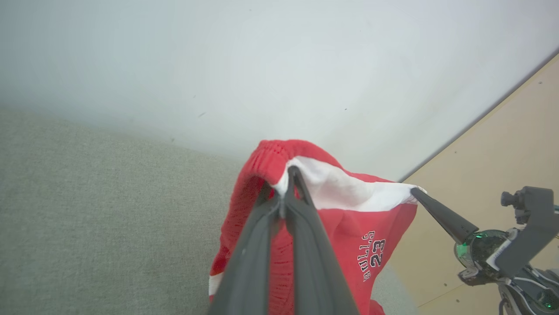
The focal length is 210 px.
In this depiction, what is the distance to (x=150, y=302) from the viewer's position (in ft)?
0.61

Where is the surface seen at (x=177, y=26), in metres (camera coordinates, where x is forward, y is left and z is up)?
(0.365, 0.183, 0.251)

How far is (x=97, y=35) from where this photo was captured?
0.32 metres

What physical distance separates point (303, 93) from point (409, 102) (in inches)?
18.41

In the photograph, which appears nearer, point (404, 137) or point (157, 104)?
point (157, 104)

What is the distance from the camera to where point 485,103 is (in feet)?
3.15

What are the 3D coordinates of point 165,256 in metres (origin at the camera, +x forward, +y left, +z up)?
(0.222, 0.123, -0.096)

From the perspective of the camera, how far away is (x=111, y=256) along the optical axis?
19.1cm

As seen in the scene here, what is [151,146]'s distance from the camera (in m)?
0.34

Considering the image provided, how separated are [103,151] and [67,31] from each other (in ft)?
0.70

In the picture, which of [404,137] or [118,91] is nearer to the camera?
[118,91]

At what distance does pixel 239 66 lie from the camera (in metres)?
0.46

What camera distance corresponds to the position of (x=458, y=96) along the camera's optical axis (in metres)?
0.87

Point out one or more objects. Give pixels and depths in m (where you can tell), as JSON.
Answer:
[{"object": "garment", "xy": [349, 227]}, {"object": "tan panel", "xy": [502, 144], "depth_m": 0.875}]

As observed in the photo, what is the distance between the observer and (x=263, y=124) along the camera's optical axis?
1.951 feet

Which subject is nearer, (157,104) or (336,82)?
(157,104)

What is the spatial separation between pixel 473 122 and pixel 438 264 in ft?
2.40

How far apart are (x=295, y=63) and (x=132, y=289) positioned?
1.697ft
